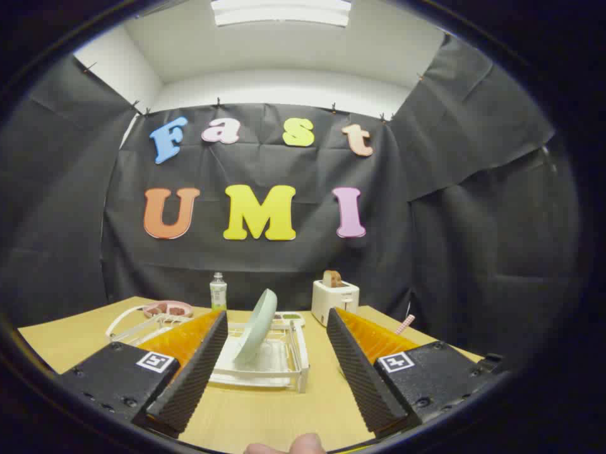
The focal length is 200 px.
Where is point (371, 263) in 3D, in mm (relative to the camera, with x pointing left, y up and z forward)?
(-383, -226, 1069)

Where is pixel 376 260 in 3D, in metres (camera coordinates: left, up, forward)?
(-0.415, -0.208, 1.076)

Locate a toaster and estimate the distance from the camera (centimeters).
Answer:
[334,299], 64.7 centimeters

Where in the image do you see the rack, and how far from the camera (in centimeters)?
[285, 369], 33.9 centimeters

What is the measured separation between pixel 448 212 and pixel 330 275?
2.357ft

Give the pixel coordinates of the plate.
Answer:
[256, 325]

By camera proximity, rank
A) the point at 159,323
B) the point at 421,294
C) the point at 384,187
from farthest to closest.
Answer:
1. the point at 384,187
2. the point at 421,294
3. the point at 159,323

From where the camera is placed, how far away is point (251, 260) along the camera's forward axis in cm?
95.5

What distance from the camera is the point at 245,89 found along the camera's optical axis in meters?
1.165

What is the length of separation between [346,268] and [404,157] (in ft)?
2.968

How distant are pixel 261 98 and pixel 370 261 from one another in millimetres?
1443

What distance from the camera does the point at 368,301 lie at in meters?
1.016

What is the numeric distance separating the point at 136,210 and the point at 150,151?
460mm

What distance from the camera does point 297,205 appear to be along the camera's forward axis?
106.4 cm

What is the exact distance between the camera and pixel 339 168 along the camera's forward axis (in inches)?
45.16

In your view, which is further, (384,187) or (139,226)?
(384,187)

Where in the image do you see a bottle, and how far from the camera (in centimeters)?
(218, 291), 63.7 centimeters

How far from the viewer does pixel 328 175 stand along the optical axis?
1122mm

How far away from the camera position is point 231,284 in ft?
2.970

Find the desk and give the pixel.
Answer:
[262, 416]

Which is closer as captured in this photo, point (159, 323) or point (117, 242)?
point (159, 323)

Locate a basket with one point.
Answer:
(149, 315)

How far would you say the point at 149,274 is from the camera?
80.1 cm
